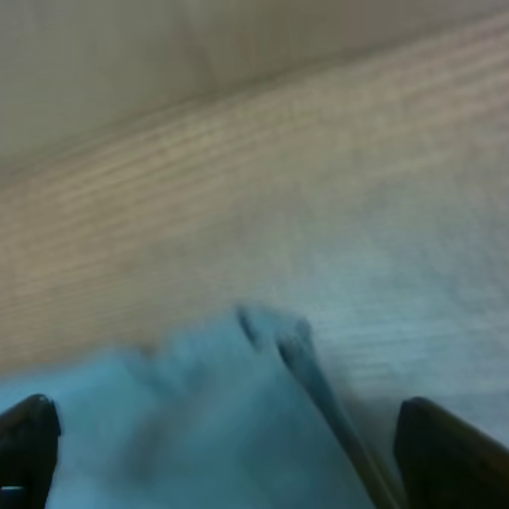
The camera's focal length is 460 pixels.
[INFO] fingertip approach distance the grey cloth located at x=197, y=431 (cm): 6.2
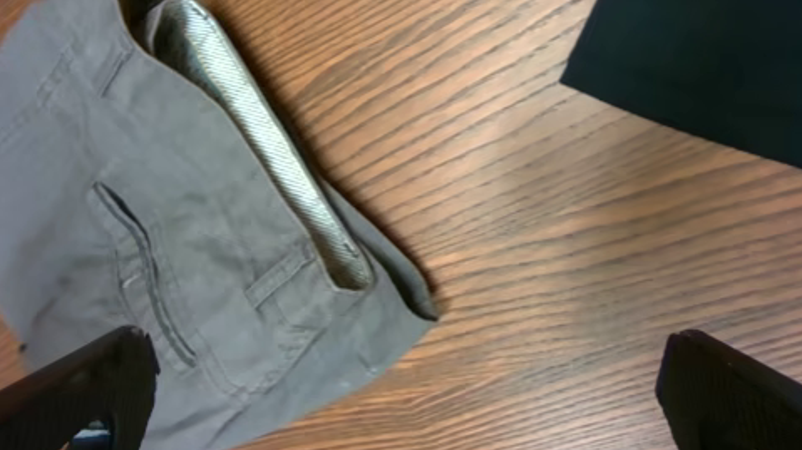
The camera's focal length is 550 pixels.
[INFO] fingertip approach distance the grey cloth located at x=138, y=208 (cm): 21.7
